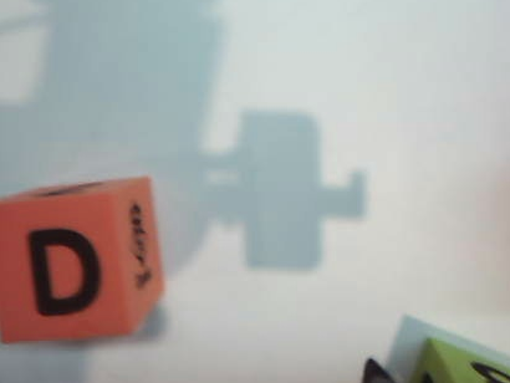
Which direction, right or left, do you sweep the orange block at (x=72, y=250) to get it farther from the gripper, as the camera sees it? Left.
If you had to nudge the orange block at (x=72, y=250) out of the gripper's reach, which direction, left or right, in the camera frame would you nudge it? Left.
